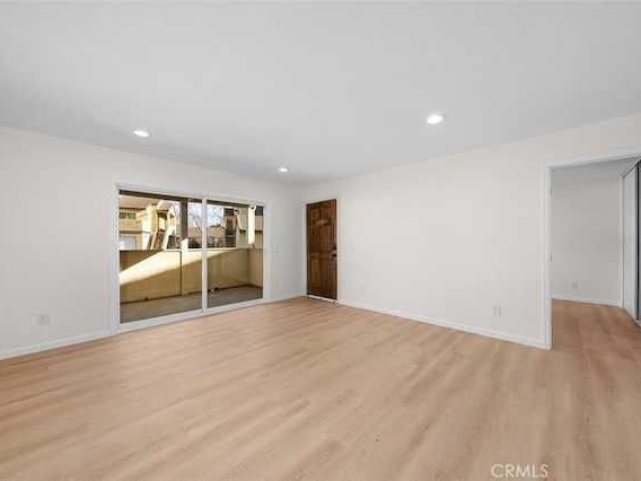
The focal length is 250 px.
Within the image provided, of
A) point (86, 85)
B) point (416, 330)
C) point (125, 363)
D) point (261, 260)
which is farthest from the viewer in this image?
point (261, 260)

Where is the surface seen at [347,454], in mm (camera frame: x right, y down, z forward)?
(151, 1218, 1447)

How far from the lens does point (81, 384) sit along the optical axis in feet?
7.11

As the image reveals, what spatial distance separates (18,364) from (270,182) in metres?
4.11

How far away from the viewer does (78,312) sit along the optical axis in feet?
10.0

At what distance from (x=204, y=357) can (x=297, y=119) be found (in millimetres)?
2629

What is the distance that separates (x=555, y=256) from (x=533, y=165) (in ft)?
11.9

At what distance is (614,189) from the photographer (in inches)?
186

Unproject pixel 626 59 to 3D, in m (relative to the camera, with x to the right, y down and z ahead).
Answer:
(2.02, -1.20, 1.68)

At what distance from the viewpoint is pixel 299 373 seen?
2.35 metres

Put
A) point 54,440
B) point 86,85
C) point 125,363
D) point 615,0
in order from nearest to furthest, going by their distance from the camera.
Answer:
point 615,0 < point 54,440 < point 86,85 < point 125,363

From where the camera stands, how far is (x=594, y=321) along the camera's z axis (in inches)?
150

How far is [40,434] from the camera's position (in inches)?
63.4

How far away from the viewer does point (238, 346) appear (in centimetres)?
296

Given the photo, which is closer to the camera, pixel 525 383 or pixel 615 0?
pixel 615 0

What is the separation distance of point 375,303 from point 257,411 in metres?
2.98

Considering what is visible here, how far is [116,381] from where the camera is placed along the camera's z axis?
2.21 m

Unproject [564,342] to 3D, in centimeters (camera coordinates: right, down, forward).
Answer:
(290, 121, 303)

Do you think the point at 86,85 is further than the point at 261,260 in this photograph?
No

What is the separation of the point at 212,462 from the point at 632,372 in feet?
11.7

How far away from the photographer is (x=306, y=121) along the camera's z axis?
256cm

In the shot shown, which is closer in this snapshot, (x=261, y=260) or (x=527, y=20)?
(x=527, y=20)

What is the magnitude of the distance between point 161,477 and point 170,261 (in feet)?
14.9
